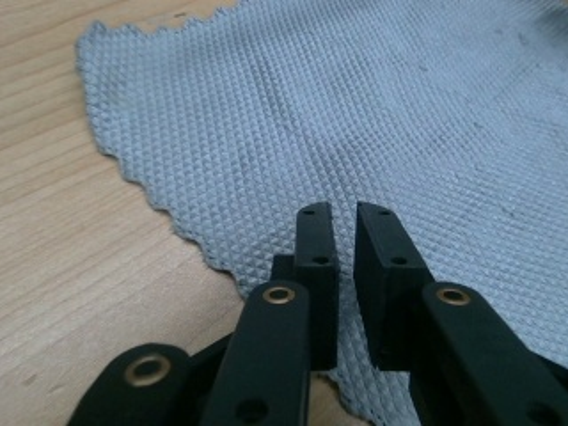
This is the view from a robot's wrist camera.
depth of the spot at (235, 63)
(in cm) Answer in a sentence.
It's roughly 14.9cm from the lens.
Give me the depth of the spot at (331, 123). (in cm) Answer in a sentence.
The camera is 13.5cm from the spot at (331, 123).
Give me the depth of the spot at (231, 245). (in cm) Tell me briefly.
Around 10.0cm.
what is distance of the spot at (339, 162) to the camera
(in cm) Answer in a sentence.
Its depth is about 12.3cm.
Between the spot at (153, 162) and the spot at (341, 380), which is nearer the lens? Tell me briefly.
The spot at (341, 380), by the look of it.
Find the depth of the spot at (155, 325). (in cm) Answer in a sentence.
It's roughly 10.8cm from the lens.
